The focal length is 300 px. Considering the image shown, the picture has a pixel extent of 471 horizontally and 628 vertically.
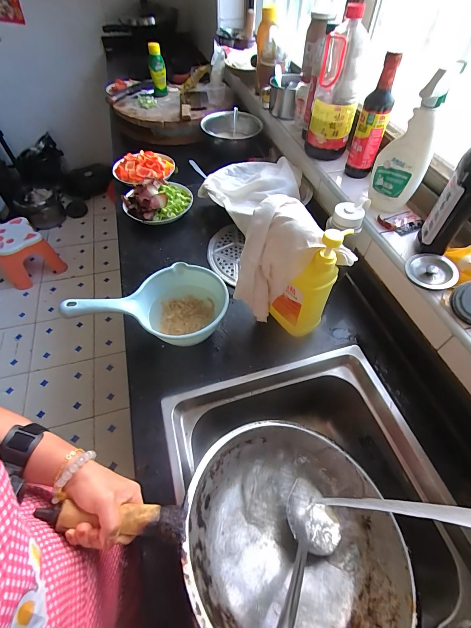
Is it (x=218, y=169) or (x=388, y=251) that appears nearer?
(x=388, y=251)

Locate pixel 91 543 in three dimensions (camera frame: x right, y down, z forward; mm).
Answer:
(-164, 262, 339)

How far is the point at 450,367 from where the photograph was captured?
50.9 centimetres

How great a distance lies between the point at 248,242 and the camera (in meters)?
0.516

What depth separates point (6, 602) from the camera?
7.12 inches

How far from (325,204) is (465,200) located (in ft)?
1.210

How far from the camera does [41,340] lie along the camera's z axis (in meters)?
1.573

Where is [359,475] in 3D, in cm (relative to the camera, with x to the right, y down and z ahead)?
(20.6, 26.7, 49.2)

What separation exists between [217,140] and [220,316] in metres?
0.763

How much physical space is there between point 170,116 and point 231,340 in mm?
951

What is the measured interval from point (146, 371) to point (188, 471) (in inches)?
7.78

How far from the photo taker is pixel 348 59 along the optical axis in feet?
2.135

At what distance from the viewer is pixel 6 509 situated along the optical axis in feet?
0.664

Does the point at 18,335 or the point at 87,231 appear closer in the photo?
the point at 18,335

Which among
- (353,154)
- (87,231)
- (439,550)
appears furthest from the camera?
(87,231)

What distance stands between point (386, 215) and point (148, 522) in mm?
721

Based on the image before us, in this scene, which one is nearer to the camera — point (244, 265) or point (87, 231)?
point (244, 265)

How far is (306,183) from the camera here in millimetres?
832

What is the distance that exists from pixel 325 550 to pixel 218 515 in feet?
0.547

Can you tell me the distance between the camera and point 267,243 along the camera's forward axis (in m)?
0.512

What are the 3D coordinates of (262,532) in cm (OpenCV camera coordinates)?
(4.2, 33.9, 46.0)

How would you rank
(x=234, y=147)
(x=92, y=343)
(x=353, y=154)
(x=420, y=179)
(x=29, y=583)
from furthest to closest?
1. (x=92, y=343)
2. (x=234, y=147)
3. (x=353, y=154)
4. (x=420, y=179)
5. (x=29, y=583)

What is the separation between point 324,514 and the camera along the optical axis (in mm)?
487
